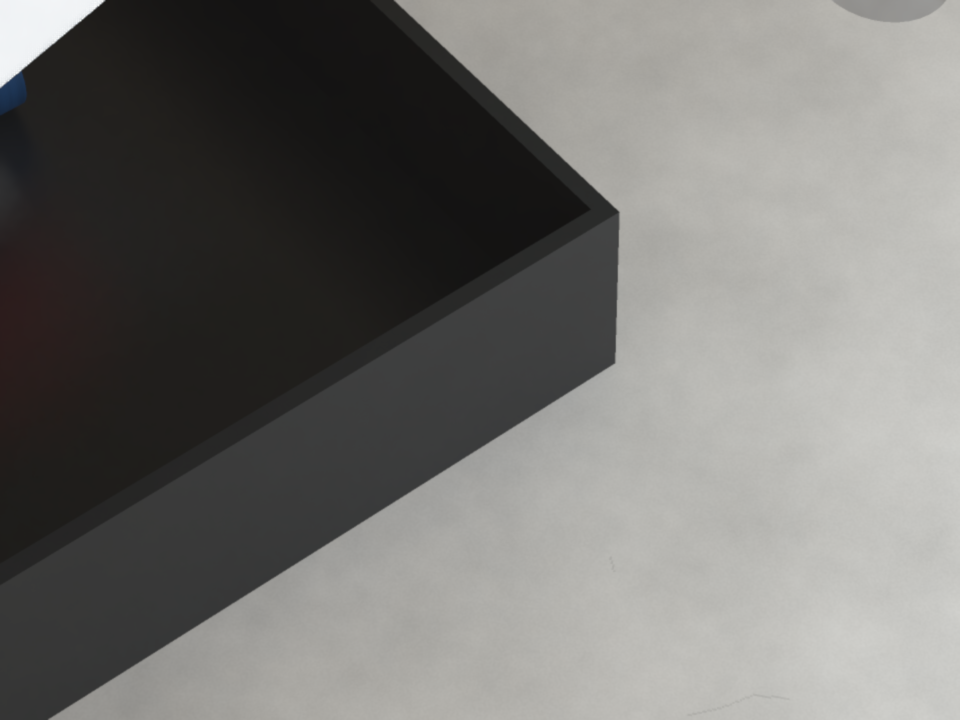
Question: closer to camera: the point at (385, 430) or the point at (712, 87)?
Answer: the point at (385, 430)

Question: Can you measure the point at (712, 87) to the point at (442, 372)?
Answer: 0.195m

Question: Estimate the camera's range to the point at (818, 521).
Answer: 0.828m

